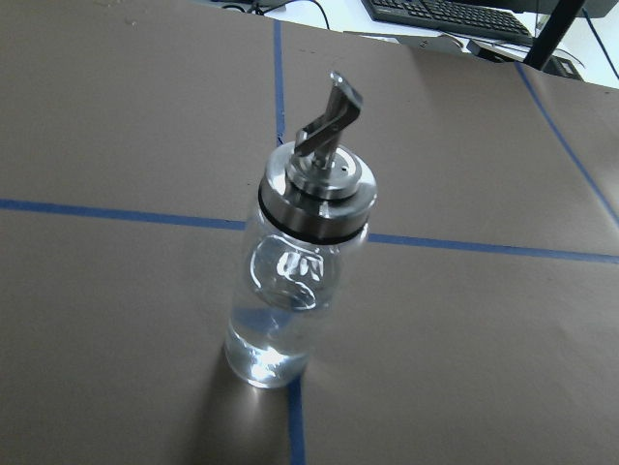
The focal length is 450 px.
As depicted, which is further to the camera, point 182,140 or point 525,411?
point 182,140

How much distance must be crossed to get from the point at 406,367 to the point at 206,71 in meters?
0.394

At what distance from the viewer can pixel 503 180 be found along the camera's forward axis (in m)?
0.525

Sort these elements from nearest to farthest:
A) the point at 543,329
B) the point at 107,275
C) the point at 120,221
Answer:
the point at 107,275 → the point at 120,221 → the point at 543,329

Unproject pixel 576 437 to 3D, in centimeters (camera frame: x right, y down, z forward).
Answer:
(19.9, 15.4, 33.2)

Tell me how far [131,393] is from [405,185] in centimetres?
32.5

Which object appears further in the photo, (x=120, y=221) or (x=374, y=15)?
(x=374, y=15)

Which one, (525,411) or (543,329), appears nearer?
(525,411)

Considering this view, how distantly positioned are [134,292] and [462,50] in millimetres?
790

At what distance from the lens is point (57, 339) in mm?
286

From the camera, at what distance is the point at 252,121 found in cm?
48.1

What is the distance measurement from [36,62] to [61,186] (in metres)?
0.184

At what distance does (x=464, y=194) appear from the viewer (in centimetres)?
49.0

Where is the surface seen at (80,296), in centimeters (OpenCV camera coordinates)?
(-15.9, 4.5, 30.8)

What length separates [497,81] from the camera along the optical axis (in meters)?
0.694

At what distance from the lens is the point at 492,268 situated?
0.426 metres

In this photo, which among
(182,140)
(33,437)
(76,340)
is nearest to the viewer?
(33,437)

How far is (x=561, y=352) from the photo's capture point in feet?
1.248

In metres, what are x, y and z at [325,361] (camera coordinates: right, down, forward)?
(0.011, 0.094, 0.322)

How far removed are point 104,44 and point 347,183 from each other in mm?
449

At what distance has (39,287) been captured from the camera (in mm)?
305

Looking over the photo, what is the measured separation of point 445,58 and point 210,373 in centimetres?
61.1

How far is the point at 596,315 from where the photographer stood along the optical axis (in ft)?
1.374
